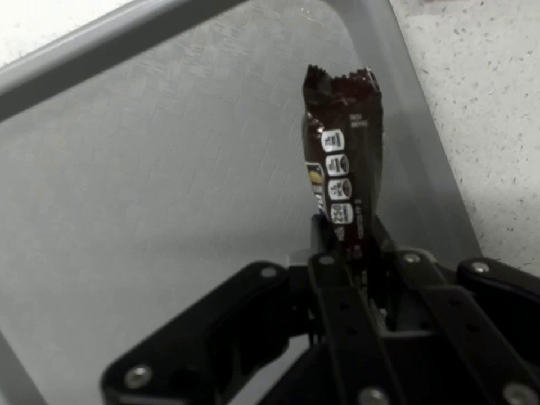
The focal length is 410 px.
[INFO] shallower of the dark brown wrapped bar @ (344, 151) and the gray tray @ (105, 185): dark brown wrapped bar
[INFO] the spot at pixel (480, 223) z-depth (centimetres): 24.3
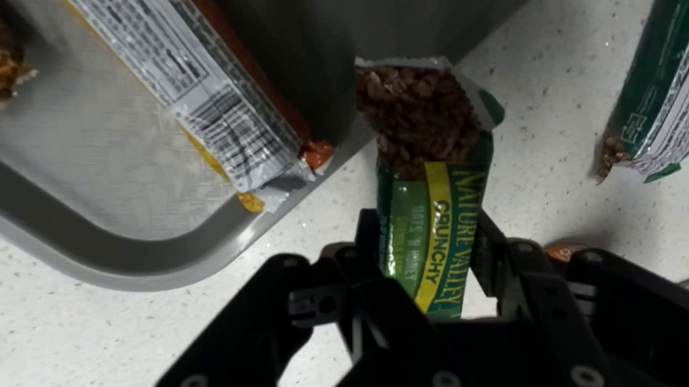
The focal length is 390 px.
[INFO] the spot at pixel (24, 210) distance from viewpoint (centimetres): 17.2
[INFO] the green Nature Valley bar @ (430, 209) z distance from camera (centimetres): 13.8
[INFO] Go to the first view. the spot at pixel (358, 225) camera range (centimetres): 14.2
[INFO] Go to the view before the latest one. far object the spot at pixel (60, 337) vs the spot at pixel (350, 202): spot at pixel (60, 337)
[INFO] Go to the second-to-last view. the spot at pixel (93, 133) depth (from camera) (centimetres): 23.2
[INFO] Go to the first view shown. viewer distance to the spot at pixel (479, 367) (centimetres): 7.6
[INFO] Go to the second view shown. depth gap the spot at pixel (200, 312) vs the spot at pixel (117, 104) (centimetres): 5.4
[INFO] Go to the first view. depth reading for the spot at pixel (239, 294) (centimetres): 11.1
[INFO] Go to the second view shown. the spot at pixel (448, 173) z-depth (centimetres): 13.5
